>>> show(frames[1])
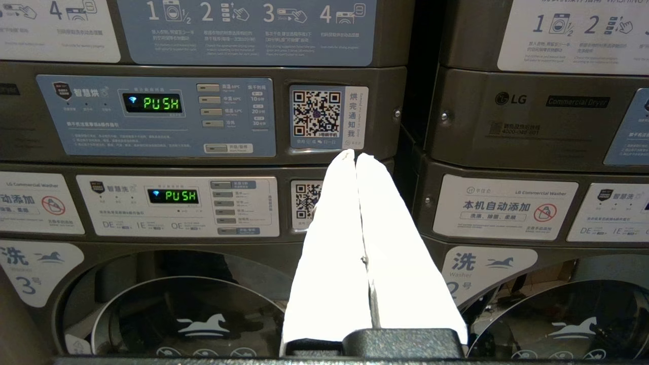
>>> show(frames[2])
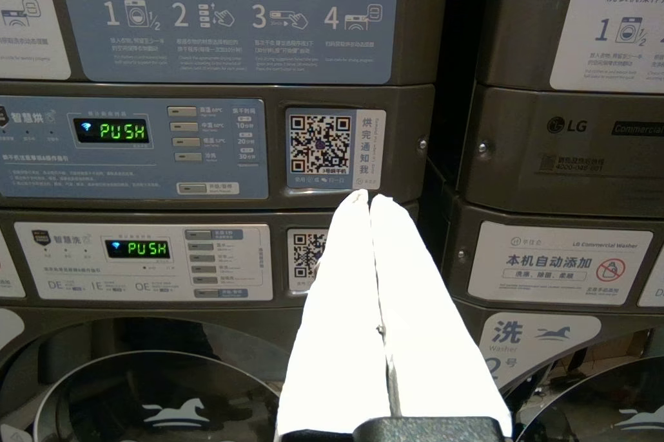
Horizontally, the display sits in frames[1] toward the left.
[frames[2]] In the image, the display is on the left.
